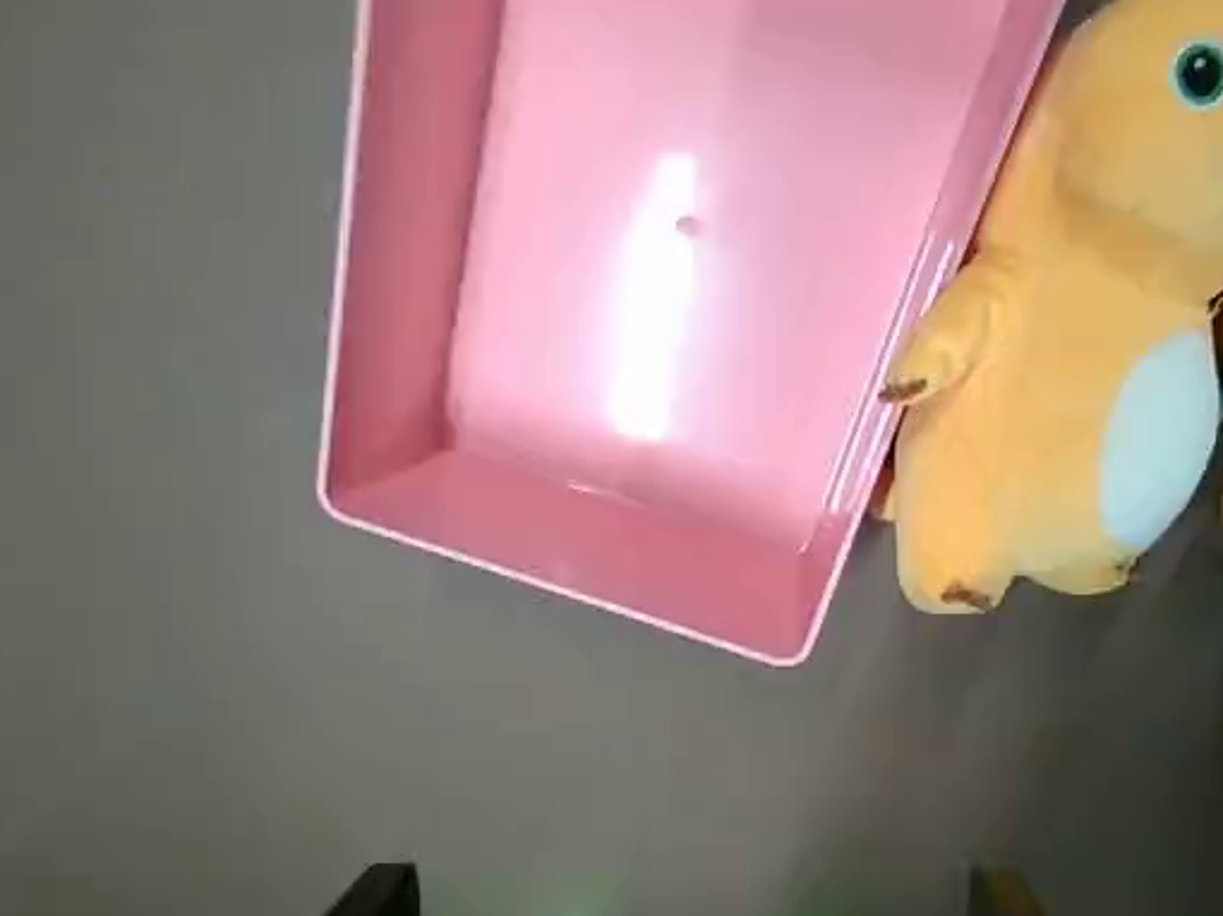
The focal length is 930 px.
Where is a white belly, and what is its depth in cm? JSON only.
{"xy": [1159, 444], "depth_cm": 34.8}
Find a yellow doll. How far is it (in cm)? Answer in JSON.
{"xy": [1058, 380], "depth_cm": 34.1}
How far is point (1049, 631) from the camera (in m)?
0.517
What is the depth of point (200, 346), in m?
0.509
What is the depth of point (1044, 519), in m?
0.358
